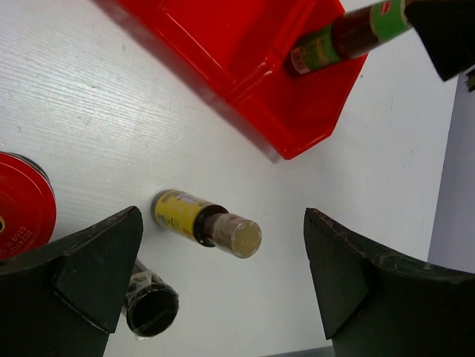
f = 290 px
Looking at this photo, what's the depth of the red three-compartment tray located at x=236, y=42?
[A] 216.8 cm
[B] 66.2 cm
[C] 119.8 cm
[D] 36.6 cm
D
how far is the red three-compartment tray located at x=236, y=42 off the gripper centerline, left or right?
0.9 cm right.
